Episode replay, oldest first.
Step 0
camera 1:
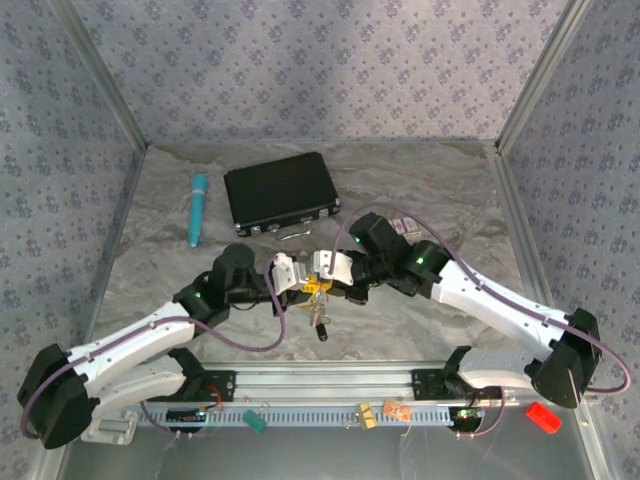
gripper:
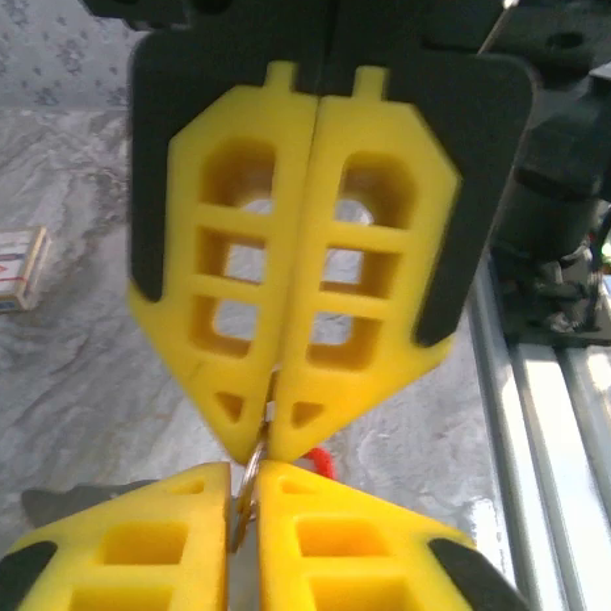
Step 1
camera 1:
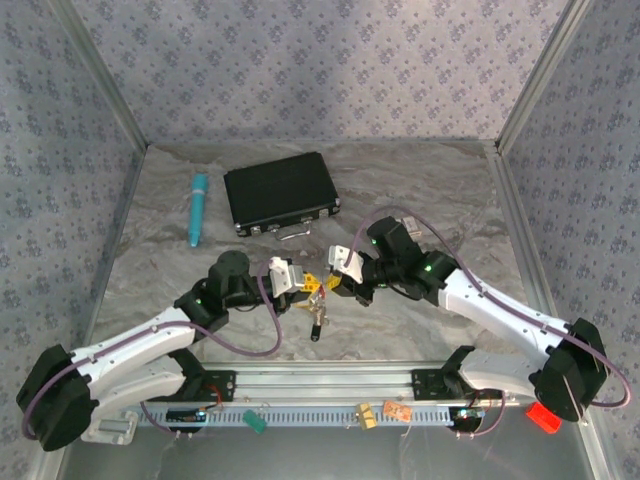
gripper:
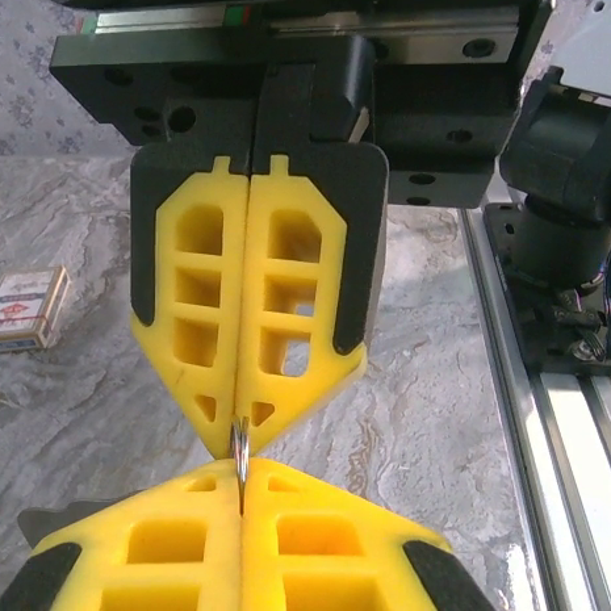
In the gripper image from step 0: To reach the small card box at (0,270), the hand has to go left.
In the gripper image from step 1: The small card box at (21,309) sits 374 millimetres from the gripper's fingertips.
